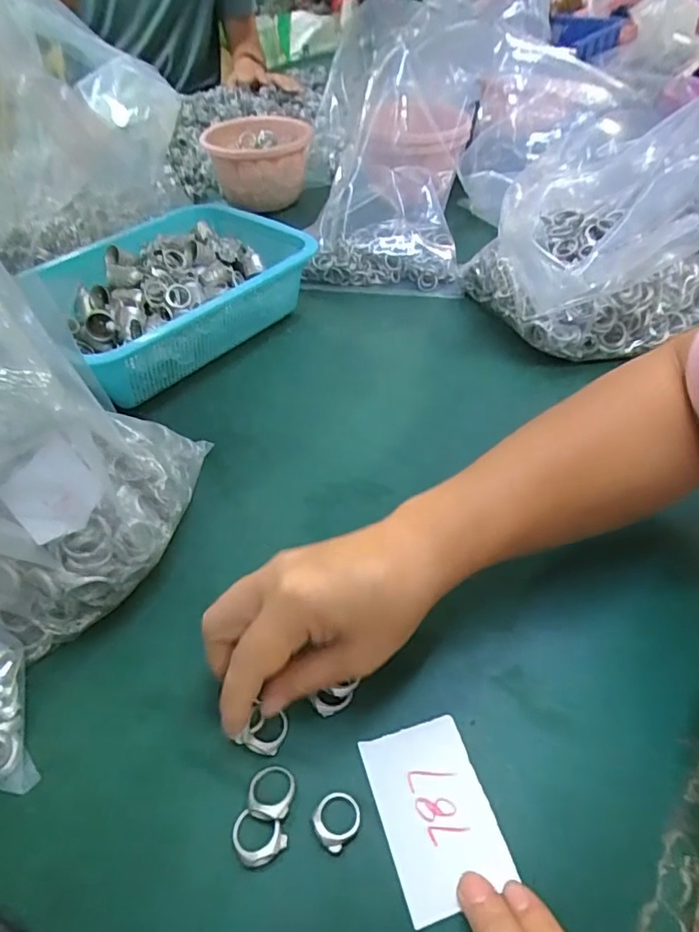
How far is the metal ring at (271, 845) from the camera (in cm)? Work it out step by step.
Edges: (247, 809), (247, 868)
Actual size ≈ 2.7 cm
Apparent size = 868 − 809 = 59 px
Focal length ≈ 540 px
Depth = focal length × actual size / apparent size = 540 × 2.7 / 59 = 24.7 cm
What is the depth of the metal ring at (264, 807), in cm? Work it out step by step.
Edges: (271, 766), (271, 821)
Actual size ≈ 2.6 cm
Apparent size = 821 − 766 = 55 px
Depth = focal length × actual size / apparent size = 540 × 2.6 / 55 = 25.5 cm
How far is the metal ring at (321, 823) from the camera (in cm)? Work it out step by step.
Edges: (336, 791), (336, 855)
Actual size ≈ 3.0 cm
Apparent size = 855 − 791 = 64 px
Depth = focal length × actual size / apparent size = 540 × 3.0 / 64 = 25.3 cm
